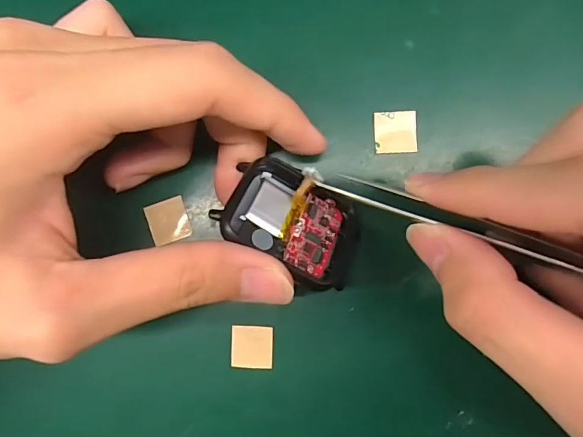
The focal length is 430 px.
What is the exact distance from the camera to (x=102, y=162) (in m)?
0.147

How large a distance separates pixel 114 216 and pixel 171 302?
0.169ft

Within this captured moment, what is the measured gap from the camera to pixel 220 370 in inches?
6.36

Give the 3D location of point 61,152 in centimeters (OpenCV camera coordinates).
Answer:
(-5.5, -1.6, 10.2)

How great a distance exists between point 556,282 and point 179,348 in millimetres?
131

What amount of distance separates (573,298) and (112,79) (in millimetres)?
145

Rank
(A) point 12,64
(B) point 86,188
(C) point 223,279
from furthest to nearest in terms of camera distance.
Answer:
(B) point 86,188
(C) point 223,279
(A) point 12,64

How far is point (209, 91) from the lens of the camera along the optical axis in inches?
4.51

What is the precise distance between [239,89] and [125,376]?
0.367 ft

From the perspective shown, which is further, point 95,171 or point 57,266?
point 95,171

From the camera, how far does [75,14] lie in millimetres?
143

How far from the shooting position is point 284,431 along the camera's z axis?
0.532ft

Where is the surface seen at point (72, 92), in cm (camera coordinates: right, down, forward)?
(-4.9, -2.8, 9.7)

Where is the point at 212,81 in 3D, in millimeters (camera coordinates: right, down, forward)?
(-21, -36, 114)

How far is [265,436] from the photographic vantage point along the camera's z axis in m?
0.161

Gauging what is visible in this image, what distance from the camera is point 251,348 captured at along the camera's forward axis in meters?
0.161

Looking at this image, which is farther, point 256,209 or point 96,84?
point 256,209

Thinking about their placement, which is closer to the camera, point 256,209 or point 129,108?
point 129,108

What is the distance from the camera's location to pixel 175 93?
0.365ft

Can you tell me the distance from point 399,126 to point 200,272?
0.091m

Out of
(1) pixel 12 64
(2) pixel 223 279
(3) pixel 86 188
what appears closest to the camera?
(1) pixel 12 64

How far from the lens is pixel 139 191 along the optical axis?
6.26 inches
